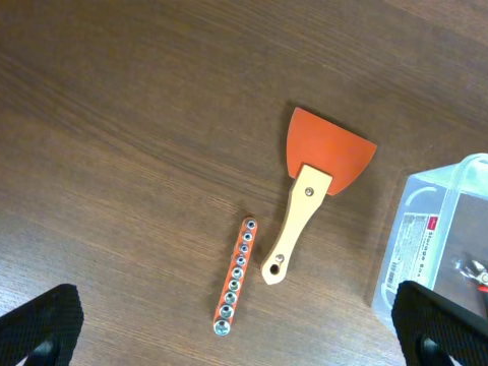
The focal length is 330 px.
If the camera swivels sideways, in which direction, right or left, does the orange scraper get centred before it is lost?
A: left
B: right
B
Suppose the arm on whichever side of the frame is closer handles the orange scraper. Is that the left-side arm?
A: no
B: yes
A
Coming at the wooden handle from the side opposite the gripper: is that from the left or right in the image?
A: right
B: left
A
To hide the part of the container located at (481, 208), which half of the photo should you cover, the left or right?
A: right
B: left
A
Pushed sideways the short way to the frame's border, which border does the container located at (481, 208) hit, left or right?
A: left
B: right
B
